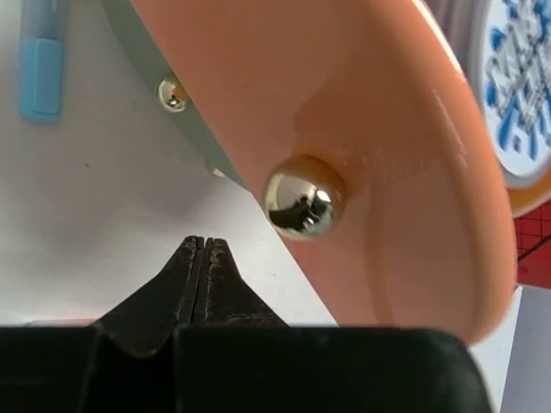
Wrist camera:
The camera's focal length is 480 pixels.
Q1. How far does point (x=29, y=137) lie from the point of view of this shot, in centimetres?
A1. About 26.9 cm.

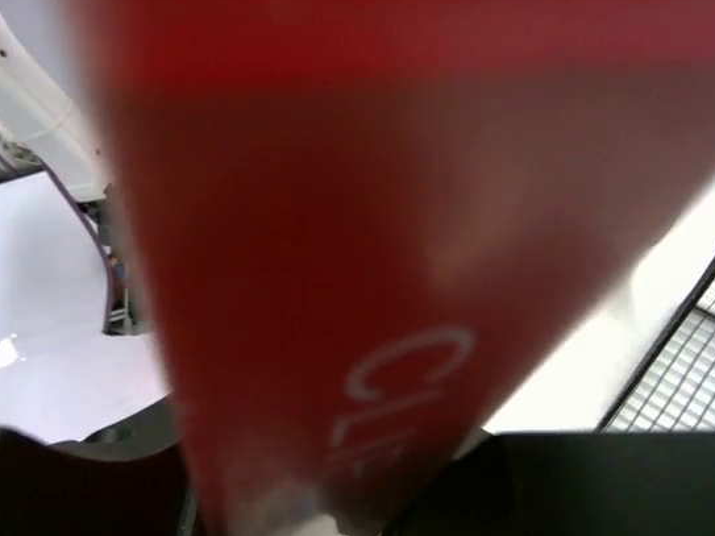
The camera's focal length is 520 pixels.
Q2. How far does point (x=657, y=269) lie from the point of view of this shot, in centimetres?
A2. About 56.3 cm.

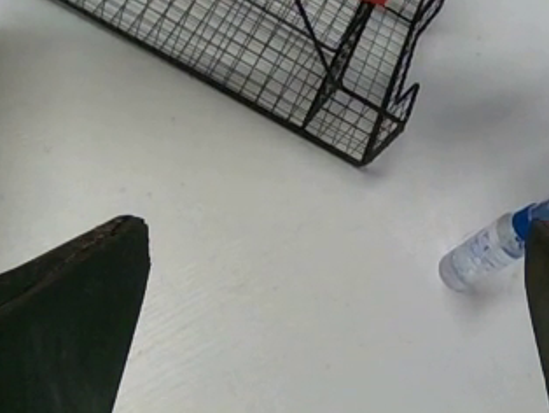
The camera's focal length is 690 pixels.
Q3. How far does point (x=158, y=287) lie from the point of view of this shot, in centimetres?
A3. About 45.2 cm.

